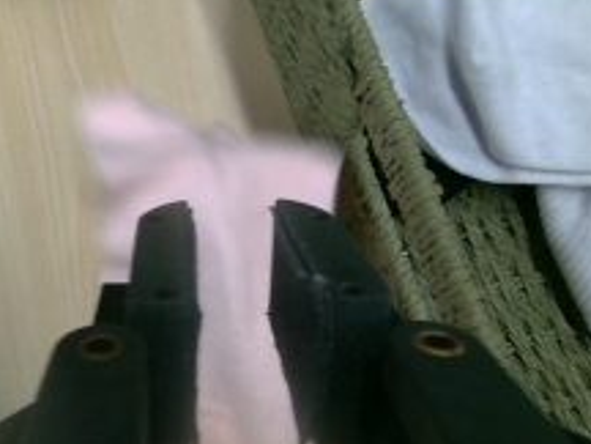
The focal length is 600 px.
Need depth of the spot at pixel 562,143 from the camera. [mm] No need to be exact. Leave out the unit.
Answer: 256
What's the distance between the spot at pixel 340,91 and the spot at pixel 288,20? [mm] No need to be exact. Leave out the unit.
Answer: 56
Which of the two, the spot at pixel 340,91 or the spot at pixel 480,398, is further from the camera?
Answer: spot at pixel 340,91
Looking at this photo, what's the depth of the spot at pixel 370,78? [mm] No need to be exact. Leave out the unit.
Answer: 173
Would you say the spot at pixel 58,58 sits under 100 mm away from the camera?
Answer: Nope.
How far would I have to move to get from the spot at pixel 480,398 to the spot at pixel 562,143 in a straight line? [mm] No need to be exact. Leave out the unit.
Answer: 213
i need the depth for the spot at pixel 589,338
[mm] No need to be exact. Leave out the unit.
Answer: 276
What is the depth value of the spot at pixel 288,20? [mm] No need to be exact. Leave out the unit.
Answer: 241
